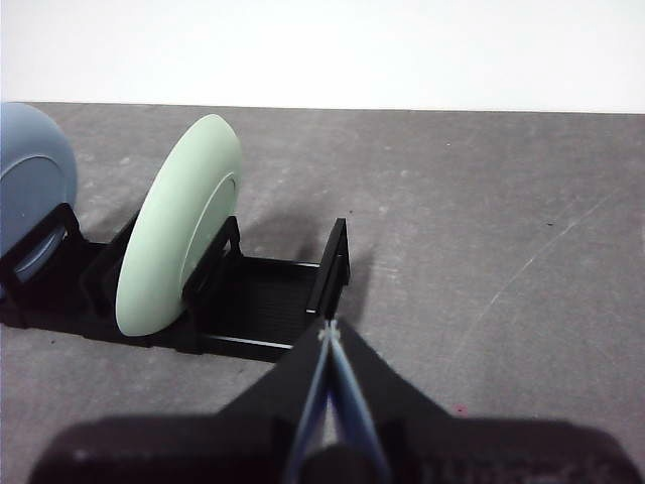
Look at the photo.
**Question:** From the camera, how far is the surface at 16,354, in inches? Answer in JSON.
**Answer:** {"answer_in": 16.8}

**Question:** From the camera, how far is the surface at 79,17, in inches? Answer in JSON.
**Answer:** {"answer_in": 30.9}

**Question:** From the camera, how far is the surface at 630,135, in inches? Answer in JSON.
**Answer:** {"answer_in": 25.1}

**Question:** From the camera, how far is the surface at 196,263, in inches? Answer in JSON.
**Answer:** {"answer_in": 15.0}

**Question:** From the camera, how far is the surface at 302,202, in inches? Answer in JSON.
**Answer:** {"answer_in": 22.8}

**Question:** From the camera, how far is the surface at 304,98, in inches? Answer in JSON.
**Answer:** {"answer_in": 31.1}

